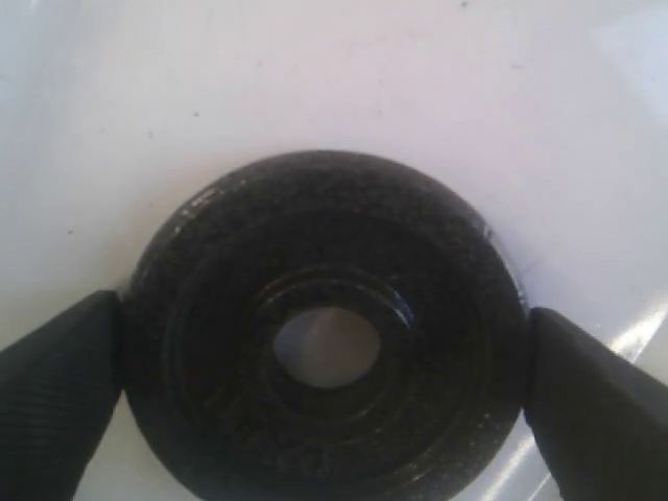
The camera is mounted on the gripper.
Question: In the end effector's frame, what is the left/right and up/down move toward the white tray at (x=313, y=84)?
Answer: Left by 0.3 cm / up by 6.3 cm

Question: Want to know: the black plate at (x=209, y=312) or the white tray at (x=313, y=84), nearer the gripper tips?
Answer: The black plate

